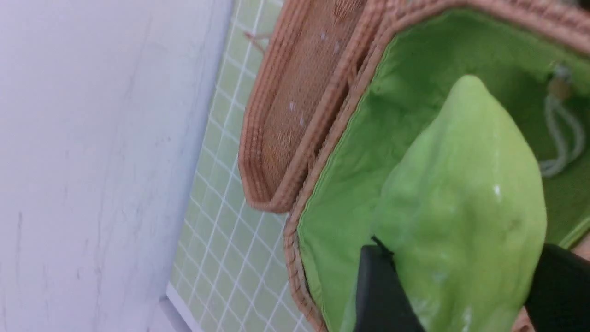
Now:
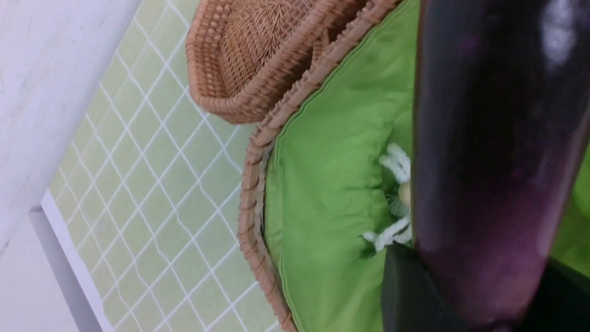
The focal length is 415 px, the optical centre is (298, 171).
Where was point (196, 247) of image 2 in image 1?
[284, 306]
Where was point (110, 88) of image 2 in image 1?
[197, 196]
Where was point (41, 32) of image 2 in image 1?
[144, 173]
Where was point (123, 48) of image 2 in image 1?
[200, 166]
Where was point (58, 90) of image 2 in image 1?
[162, 207]
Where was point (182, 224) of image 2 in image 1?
[269, 290]
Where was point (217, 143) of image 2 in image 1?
[279, 223]
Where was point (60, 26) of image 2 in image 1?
[155, 165]
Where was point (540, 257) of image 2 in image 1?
on the gripper
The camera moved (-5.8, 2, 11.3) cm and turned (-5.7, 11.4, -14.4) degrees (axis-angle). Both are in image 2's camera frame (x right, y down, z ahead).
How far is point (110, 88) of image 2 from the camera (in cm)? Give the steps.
In image 1: (197, 196)
Lens distortion: small
With the camera's turn undone = (197, 196) rotated by (5.7, -11.4, 14.4) degrees = (106, 117)
Shift in y = 117 − 88 = 29 px
Pixels from centre = 117 − 171 = -54 px
Depth = (focal length × move down − pixels from centre × move ahead) ÷ shift = (415 × 2 − (-54) × 11.3) ÷ 29 = (830 − (-610.2)) ÷ 29 = 1440.2 ÷ 29 = 49.7 cm
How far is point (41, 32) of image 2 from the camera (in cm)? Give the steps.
In image 1: (144, 173)
Lens distortion: small
With the camera's turn undone = (144, 173) rotated by (5.7, -11.4, 14.4) degrees = (50, 76)
Shift in y = 76 − 32 = 44 px
Pixels from centre = 76 − 171 = -95 px
Depth = (focal length × move down − pixels from centre × move ahead) ÷ shift = (415 × 2 − (-95) × 11.3) ÷ 44 = (830 − (-1073.5)) ÷ 44 = 1903.5 ÷ 44 = 43.3 cm
